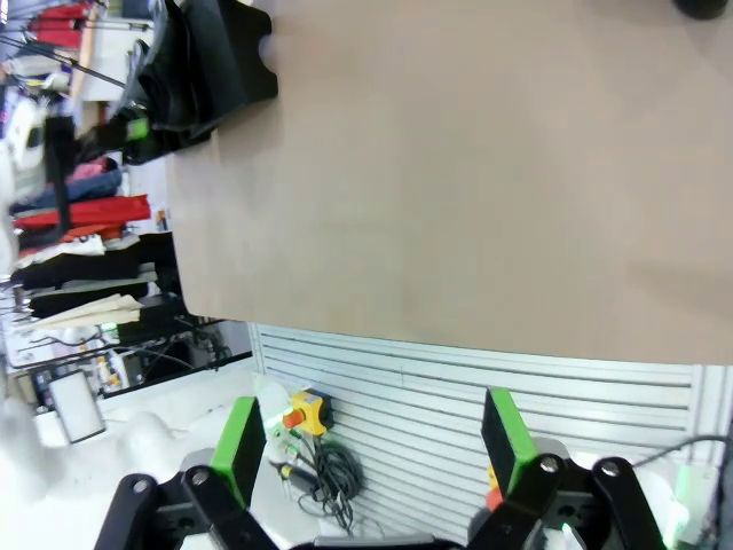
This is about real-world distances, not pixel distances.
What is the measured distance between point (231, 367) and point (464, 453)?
841 millimetres

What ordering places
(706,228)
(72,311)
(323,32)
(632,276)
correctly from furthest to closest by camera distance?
(72,311)
(323,32)
(632,276)
(706,228)

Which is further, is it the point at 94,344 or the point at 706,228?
the point at 94,344

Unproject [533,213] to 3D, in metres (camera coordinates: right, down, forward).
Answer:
(0.160, -0.068, 0.373)

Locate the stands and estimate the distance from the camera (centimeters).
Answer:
(212, 63), 57.1 centimeters

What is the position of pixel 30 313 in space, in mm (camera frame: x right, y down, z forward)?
(-1574, 135, 1487)

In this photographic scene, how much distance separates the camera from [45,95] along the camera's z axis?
0.38 m

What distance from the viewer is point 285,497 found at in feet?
3.67

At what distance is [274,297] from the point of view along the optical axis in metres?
0.70

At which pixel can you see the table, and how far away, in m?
(481,172), 0.401 m

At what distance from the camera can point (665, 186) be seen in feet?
0.91

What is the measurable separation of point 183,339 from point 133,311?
1704 millimetres

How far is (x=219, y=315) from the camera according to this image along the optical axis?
0.88 m

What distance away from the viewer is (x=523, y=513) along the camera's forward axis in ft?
0.27

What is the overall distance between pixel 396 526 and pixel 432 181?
0.75 metres

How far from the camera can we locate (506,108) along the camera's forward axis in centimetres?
36.6

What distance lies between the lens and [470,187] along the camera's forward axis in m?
0.41

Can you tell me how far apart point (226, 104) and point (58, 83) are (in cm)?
27.3

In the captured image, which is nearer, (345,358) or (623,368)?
(623,368)
